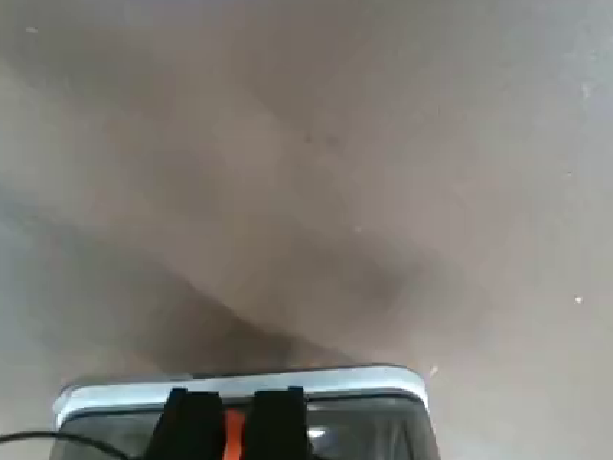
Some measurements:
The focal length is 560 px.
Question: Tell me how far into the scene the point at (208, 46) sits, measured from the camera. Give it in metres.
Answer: roughly 0.112 m

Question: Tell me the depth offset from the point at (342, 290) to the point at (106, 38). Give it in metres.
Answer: roughly -0.054 m

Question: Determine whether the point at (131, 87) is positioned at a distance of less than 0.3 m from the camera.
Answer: yes

